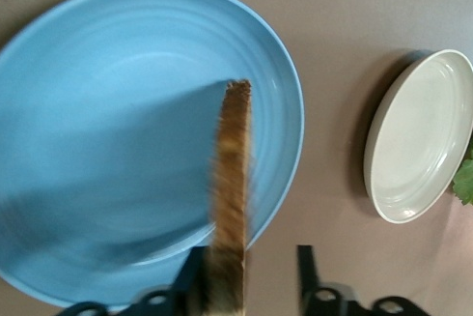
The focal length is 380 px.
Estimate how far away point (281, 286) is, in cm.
36.8
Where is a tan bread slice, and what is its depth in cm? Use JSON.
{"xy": [229, 209], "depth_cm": 14.9}
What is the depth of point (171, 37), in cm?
22.0
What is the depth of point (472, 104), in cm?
46.5
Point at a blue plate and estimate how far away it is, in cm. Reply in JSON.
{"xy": [92, 132], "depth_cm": 20.7}
